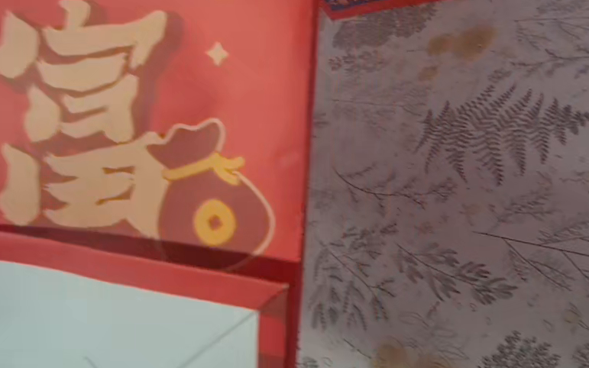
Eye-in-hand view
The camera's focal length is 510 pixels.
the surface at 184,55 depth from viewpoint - 15 cm.
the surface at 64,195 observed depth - 17 cm.
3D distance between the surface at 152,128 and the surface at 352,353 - 28 cm.
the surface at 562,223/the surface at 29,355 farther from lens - The surface at 562,223.
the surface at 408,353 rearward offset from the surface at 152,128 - 21 cm.
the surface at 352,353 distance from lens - 40 cm.
